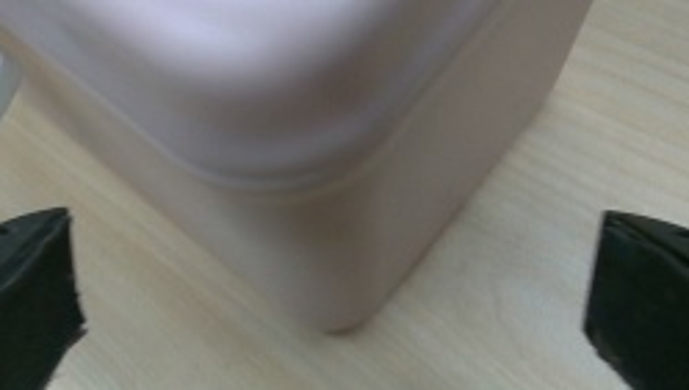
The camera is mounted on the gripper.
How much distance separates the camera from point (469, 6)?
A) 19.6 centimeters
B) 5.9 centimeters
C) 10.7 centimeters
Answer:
C
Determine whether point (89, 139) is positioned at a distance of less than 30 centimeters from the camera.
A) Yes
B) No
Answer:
A
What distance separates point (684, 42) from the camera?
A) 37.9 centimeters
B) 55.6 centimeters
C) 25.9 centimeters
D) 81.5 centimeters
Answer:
C
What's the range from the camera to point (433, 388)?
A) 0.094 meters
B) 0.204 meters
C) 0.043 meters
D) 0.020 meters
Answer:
B
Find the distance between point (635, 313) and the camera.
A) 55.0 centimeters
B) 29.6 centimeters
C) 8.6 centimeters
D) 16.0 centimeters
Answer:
C
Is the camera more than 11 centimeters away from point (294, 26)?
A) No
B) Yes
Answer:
A
